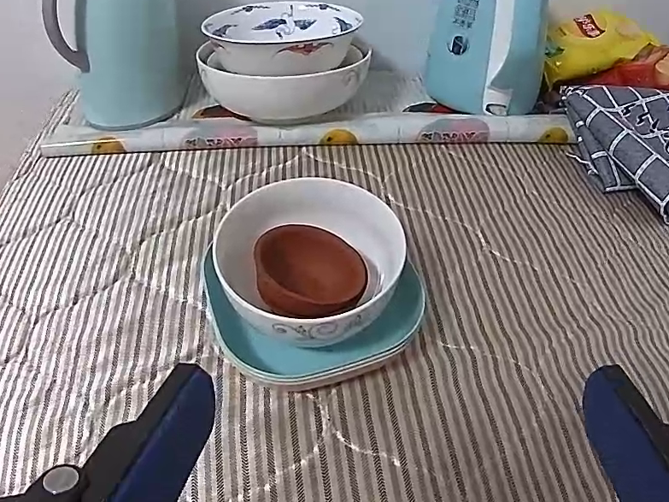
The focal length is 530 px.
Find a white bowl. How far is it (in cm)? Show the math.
Location: (362, 219)
Endpoints: (214, 262), (404, 262)
Size in pixels = 404 - 214 = 190 px
Actual size ≈ 12.0 cm
Depth = focal length * actual size / size in pixels = 530 * 12.0 / 190 = 33.5 cm
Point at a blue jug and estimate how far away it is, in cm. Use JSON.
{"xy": [130, 65], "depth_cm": 48.9}
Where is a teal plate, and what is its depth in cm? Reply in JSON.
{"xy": [253, 351], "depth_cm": 32.1}
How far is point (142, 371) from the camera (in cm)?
31.9
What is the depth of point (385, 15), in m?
0.662
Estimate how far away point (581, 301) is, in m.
0.417
